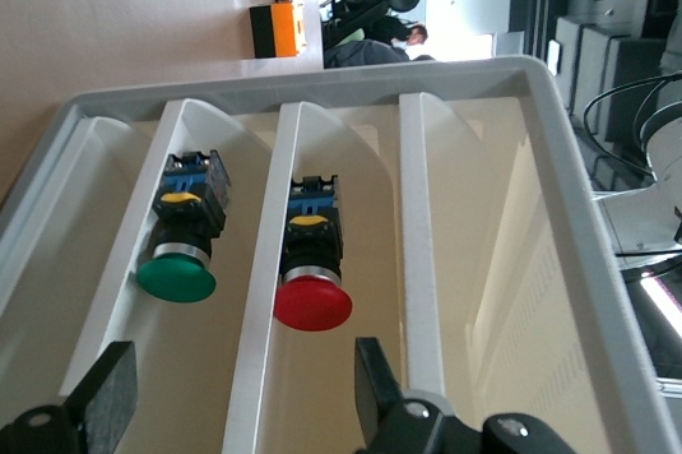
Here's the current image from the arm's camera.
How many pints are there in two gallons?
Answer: 16 pints
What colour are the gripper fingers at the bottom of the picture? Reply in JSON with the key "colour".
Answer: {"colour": "black"}
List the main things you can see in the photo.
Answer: Push buttons, divided tray, gripper fingers, orange and black object, person, cables
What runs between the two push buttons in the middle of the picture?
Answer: A pale divider
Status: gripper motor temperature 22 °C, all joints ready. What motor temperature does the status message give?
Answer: 22 °C
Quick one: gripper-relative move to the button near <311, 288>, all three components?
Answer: 2.5 centimeters to the right / 0.6 centimeters up / 5.5 centimeters forward
